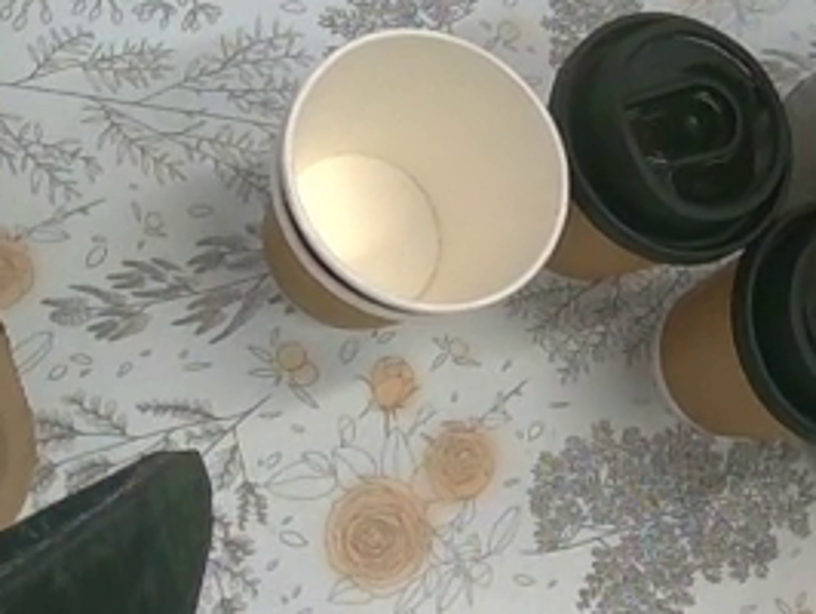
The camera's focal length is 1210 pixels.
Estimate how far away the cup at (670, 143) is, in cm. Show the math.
Physical size ≈ 8.3 cm
Edge pixels: (670, 16), (670, 262)
Size in the image = 262 - 16 = 246 px
Depth = focal length * physical size / size in the image = 1210 * 8.3 / 246 = 40.8 cm
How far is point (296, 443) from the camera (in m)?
0.432
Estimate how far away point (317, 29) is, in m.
0.463
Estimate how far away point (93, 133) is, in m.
0.422
